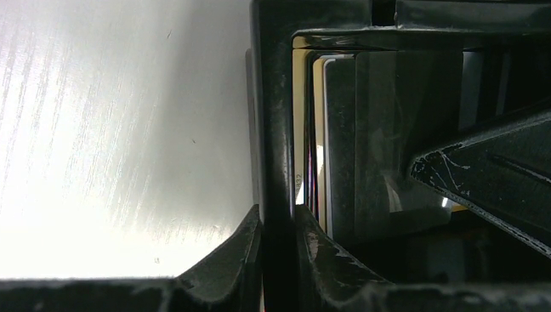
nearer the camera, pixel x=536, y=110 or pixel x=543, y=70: pixel x=536, y=110
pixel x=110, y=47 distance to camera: 0.15 metres
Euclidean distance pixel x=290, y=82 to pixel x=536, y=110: 0.09 metres
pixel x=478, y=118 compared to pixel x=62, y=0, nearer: pixel x=62, y=0
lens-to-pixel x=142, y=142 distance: 0.16 metres
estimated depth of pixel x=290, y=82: 0.10 metres
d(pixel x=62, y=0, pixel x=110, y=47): 0.02 metres
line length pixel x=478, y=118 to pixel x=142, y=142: 0.15 metres
